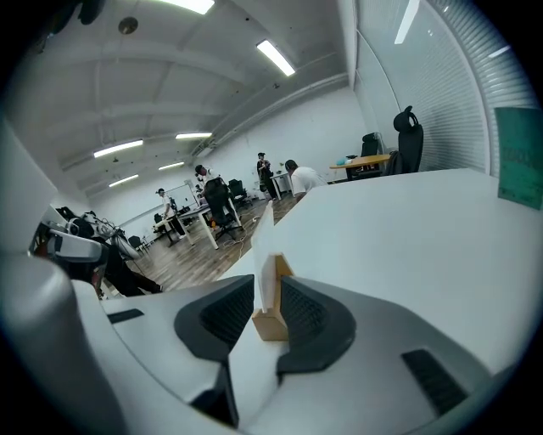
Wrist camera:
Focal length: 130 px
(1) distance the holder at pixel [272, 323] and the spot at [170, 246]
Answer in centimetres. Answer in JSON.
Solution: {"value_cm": 489.5}
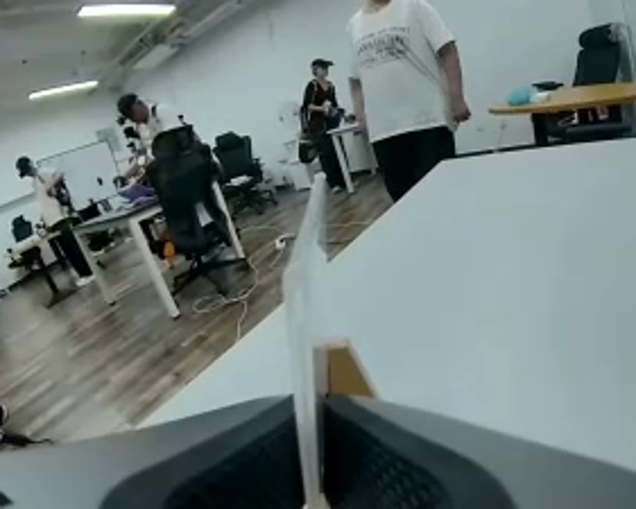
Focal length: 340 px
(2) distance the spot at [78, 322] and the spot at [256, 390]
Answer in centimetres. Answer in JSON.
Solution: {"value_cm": 351.2}
